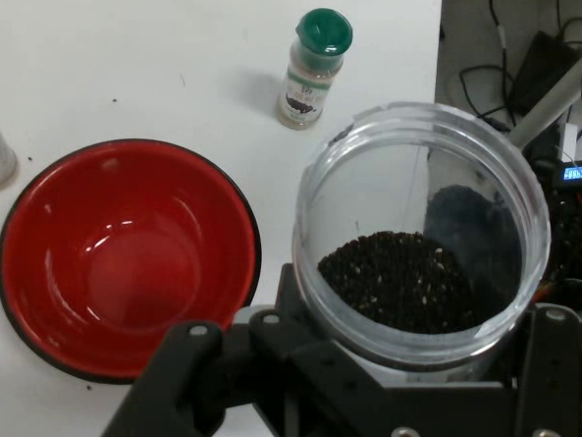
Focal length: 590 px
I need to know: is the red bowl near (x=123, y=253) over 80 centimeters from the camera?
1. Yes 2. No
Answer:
2.
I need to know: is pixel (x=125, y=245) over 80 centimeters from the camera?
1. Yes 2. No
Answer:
2.
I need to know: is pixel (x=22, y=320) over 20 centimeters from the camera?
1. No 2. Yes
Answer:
2.
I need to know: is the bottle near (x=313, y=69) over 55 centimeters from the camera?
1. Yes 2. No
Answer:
2.
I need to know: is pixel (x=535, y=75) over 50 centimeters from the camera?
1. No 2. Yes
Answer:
2.
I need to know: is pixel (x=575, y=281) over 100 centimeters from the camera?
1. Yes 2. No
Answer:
2.
